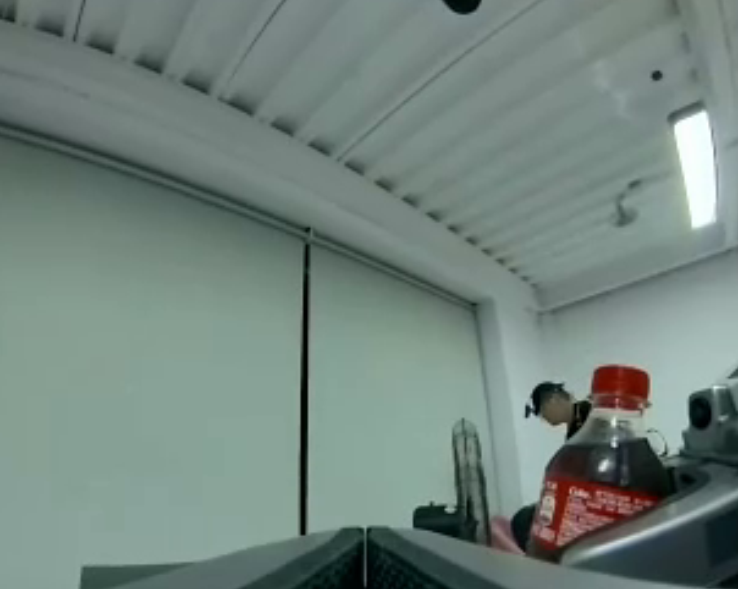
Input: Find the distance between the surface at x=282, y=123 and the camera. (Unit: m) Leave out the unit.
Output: 1.74
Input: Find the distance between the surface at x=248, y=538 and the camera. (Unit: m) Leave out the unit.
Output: 1.20
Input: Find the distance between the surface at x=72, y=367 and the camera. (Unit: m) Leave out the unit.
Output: 1.05
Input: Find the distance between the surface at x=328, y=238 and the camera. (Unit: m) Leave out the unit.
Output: 2.06
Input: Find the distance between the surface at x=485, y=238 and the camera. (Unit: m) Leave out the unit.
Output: 2.62
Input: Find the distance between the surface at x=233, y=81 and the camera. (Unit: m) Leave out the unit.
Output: 1.51
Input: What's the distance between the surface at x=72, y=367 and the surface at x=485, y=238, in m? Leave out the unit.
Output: 2.51
